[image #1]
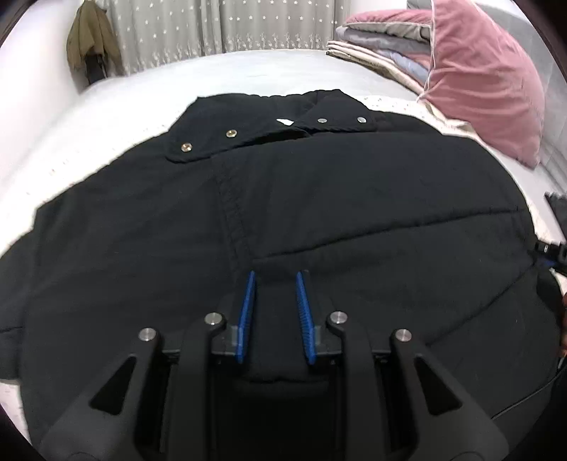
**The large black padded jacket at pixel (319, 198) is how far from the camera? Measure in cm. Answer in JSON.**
{"value_cm": 14.8}

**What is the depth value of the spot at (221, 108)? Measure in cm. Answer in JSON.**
{"value_cm": 26.5}

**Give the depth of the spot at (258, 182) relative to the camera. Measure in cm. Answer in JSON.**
{"value_cm": 16.0}

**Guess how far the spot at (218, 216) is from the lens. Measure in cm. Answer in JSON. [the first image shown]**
{"value_cm": 15.3}

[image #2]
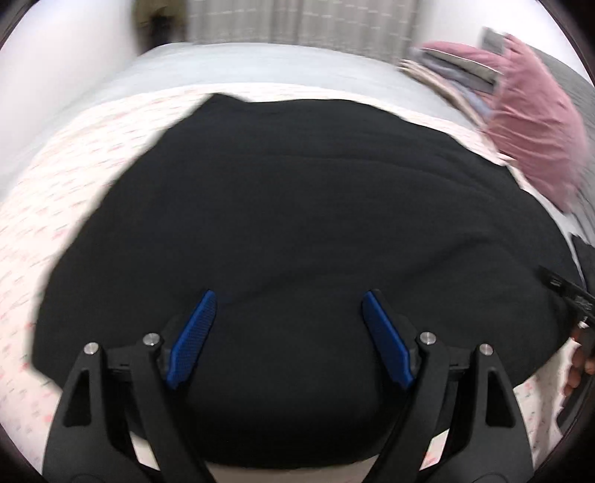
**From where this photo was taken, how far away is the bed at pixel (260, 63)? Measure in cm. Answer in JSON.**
{"value_cm": 55.8}

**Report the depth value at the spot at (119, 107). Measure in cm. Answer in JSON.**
{"value_cm": 33.4}

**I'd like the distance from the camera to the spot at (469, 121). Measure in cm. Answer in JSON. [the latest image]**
{"value_cm": 52.7}

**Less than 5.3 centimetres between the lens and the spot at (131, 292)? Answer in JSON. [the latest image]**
{"value": false}

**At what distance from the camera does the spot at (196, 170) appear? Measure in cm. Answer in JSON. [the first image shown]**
{"value_cm": 19.1}

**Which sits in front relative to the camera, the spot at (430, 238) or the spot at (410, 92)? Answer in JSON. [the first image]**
{"value": "spot at (430, 238)"}

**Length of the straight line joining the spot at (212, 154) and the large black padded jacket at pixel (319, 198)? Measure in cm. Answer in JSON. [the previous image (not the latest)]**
{"value_cm": 11.9}

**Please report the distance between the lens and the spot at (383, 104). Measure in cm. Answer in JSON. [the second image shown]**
{"value_cm": 41.5}

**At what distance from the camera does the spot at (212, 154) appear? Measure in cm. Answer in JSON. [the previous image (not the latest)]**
{"value_cm": 20.2}

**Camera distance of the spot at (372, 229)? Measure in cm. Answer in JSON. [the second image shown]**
{"value_cm": 14.4}

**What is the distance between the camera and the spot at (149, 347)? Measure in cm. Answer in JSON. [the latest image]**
{"value_cm": 6.1}

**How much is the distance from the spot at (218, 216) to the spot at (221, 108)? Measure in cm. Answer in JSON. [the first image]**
{"value_cm": 19.4}

